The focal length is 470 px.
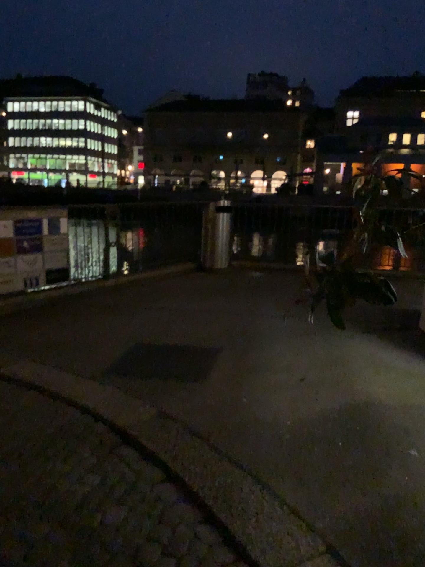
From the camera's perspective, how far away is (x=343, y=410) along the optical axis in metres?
3.01

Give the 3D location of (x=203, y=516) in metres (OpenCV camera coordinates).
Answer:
(-0.04, 1.05, 2.07)

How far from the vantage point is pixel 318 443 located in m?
2.62

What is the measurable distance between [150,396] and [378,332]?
7.92 ft

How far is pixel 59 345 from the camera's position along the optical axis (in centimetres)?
425

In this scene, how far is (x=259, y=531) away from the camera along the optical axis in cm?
195

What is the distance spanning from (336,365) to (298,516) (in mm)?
1850

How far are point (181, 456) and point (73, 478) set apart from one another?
561 mm

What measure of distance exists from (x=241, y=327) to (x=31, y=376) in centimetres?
209

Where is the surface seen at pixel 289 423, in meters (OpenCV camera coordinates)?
(0.47, 0.88, 2.86)

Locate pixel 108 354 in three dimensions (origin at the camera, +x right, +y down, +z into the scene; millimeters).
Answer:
(-885, 661, 4039)

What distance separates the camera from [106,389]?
132 inches

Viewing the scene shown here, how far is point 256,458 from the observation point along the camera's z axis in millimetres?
2482

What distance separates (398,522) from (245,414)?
1162 mm

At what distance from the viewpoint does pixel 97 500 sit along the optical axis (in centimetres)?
216

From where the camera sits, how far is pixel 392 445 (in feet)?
8.44

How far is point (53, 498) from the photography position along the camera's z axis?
7.09 feet
